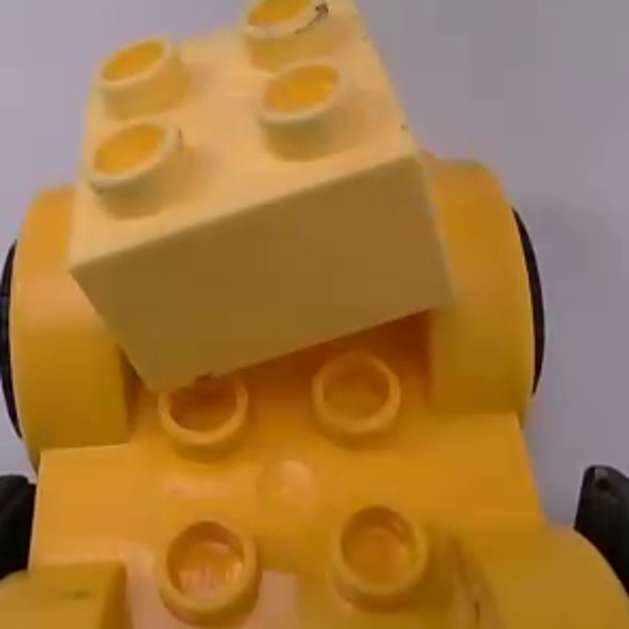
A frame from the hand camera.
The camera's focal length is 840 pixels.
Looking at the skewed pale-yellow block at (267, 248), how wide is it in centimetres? To fit around the skewed pale-yellow block at (267, 248), the fingers should spread 3.2 cm.
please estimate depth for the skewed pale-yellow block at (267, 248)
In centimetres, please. The estimated depth of the skewed pale-yellow block at (267, 248) from the camera is 7.6 cm.
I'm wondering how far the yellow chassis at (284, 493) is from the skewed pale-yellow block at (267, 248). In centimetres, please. The skewed pale-yellow block at (267, 248) and the yellow chassis at (284, 493) are 2.7 cm apart.
